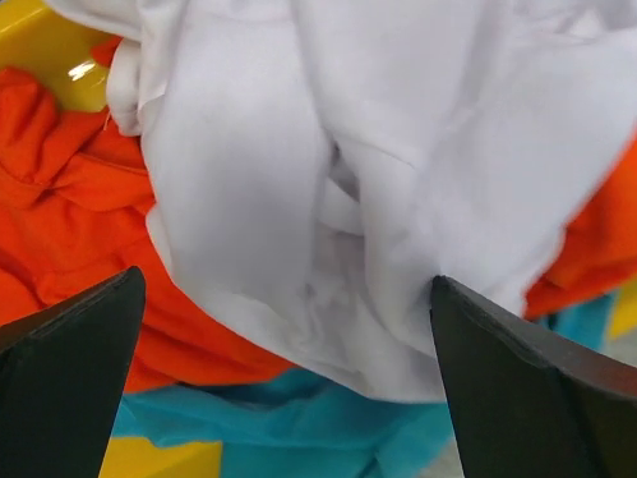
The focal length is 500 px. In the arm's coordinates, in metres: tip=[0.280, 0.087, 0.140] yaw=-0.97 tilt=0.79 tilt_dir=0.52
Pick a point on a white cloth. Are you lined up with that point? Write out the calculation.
White cloth: at (377, 104)
Spot straight below the gripper: (283, 271)
Gap right in the picture ≈ 0.027 m
Gap up in the picture ≈ 0.054 m
Picture right, in the arm's axes = (cos(yaw), sin(yaw)) = (cos(-0.97), sin(-0.97)) = (0.565, -0.825)
Picture up, in the arm's axes = (-sin(yaw), cos(yaw)) = (0.825, 0.565)
Move = gap right × picture right + gap up × picture up = 0.027 × (0.565, -0.825) + 0.054 × (0.825, 0.565) = (0.060, 0.008) m
Target = tip + move = (0.280, 0.087) + (0.060, 0.008) = (0.340, 0.095) m
Distance to move = √(0.060² + 0.008²) = 0.061 m
Lined up (within 0.02 m)? 0.061 ≥ 0.02, so no
